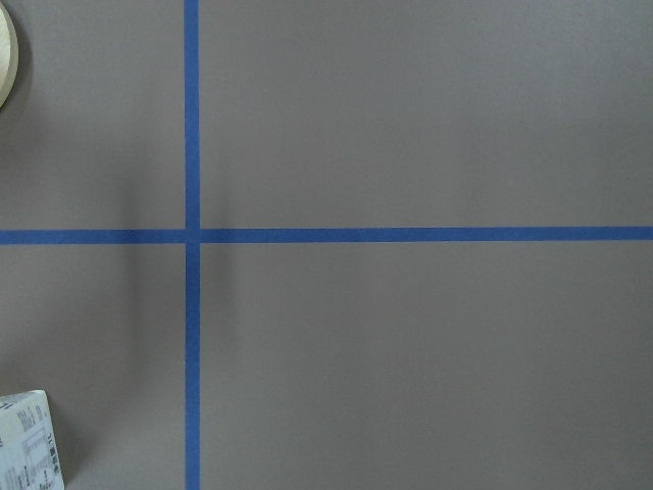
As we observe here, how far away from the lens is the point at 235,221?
0.33 metres

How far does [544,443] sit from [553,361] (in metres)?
0.06

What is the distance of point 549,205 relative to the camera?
1.137ft

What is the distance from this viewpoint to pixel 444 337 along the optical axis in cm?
34.0

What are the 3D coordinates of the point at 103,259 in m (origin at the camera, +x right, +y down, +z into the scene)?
(-0.154, 0.008, 0.327)

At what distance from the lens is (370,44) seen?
341mm

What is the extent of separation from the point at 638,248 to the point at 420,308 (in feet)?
0.55

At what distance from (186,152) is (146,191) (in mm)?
39

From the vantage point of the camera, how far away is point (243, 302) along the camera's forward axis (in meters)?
0.33

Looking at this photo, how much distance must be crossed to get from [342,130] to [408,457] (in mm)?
238

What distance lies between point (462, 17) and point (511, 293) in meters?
0.20

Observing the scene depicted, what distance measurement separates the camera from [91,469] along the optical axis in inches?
12.78

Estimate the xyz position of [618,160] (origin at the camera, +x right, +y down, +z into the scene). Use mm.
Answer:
(216, -64, 350)

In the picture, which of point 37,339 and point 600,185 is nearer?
point 37,339

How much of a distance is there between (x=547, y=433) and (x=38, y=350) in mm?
364

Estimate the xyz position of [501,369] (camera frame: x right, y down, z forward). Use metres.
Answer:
(0.126, 0.087, 0.342)

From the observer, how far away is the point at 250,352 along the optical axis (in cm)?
33.2

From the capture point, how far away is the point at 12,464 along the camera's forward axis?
0.896 ft

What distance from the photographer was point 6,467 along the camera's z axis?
0.876ft
